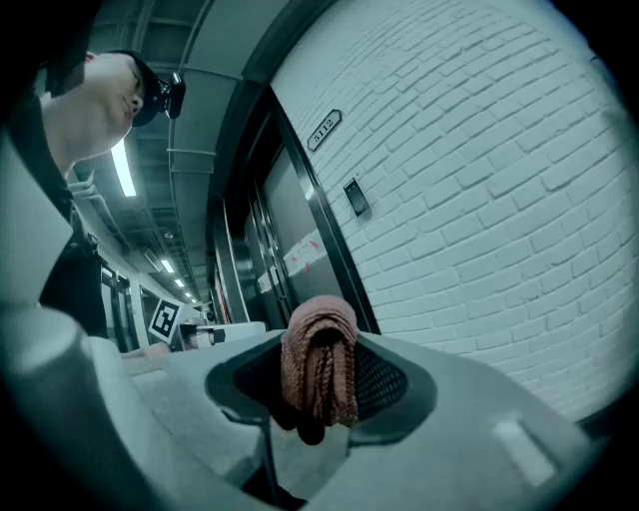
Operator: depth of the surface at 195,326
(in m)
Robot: 0.169 metres
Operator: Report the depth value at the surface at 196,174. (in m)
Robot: 1.684 metres
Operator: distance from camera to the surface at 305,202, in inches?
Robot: 44.6 inches
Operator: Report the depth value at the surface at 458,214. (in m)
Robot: 0.352 metres
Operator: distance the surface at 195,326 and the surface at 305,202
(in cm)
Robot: 109.4 centimetres
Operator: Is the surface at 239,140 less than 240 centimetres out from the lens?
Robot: Yep
